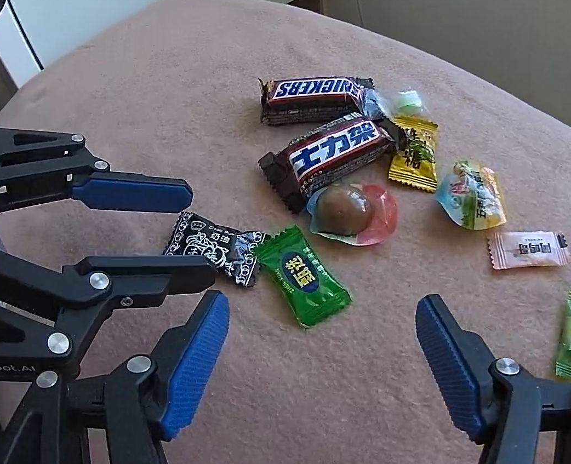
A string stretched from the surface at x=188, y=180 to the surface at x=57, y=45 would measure 35 cm.
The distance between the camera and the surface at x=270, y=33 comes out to 27 cm.
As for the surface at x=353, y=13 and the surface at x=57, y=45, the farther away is the surface at x=353, y=13.
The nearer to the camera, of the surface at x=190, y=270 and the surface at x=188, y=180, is the surface at x=190, y=270.
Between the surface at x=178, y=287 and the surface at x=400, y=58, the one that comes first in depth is the surface at x=178, y=287.
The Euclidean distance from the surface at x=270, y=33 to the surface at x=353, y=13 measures 51 cm.
